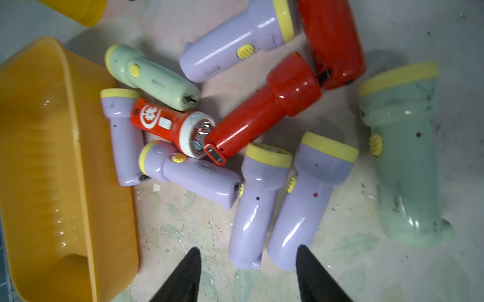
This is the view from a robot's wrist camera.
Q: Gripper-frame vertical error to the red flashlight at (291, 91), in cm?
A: up: 7
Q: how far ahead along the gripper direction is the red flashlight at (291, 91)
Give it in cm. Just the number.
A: 9
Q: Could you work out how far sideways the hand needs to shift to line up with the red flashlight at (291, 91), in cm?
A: right: 4
